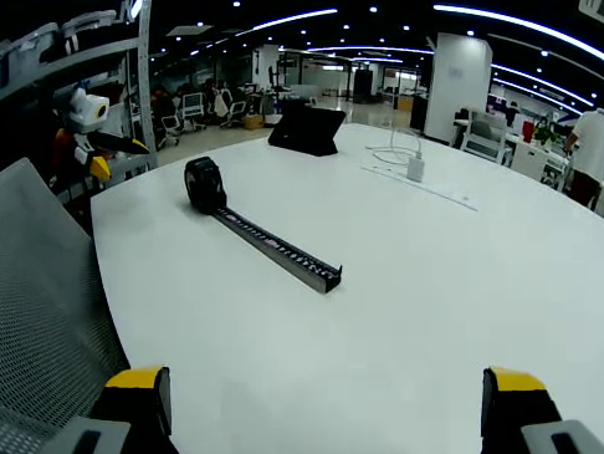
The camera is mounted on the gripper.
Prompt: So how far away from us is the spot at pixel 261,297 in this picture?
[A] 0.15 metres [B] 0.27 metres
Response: [B] 0.27 metres

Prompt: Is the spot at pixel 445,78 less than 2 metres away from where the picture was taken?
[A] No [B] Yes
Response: [A] No

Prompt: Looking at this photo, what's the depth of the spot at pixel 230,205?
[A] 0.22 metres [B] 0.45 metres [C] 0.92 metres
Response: [B] 0.45 metres

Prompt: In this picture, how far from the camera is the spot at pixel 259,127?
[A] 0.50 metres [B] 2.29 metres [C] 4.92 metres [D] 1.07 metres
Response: [C] 4.92 metres

